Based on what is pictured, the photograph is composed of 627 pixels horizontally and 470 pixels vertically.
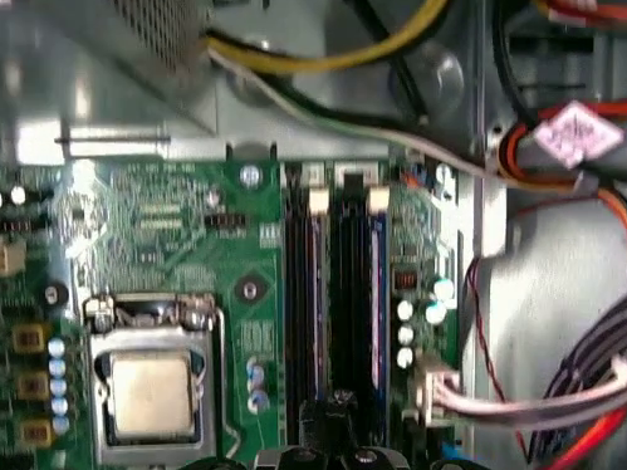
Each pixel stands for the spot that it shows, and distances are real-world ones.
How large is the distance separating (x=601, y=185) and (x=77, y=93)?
6.30 inches

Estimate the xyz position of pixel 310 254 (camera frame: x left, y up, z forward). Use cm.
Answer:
(0.1, -0.7, 18.6)

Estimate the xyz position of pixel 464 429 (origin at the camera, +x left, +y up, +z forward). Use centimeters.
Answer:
(-6.3, -8.1, 21.1)

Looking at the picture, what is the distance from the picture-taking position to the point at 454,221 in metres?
0.194

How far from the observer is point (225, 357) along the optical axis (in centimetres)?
19.0

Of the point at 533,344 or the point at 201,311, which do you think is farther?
the point at 533,344

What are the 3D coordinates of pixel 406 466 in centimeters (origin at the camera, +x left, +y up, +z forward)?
(-1.9, -4.8, 10.4)

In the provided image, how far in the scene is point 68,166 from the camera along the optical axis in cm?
18.1

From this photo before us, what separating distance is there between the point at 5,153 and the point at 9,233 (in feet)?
0.098

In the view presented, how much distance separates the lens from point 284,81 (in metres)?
0.174

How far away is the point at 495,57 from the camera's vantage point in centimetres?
13.5

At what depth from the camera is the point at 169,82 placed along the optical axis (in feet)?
0.343

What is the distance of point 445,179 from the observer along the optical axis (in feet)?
0.625

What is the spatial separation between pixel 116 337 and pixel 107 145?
7.2cm

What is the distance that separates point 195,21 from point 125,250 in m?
0.088

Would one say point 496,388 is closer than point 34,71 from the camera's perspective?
No

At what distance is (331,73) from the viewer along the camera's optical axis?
19.4cm

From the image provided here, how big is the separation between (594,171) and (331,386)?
11.4 centimetres

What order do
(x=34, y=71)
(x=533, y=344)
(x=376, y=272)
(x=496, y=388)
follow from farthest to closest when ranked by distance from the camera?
(x=533, y=344) > (x=496, y=388) > (x=376, y=272) > (x=34, y=71)

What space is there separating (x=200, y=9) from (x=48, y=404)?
15.4cm

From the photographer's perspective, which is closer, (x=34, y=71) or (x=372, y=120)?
(x=34, y=71)

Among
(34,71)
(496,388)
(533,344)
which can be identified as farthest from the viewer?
(533,344)

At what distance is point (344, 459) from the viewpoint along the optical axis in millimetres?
108
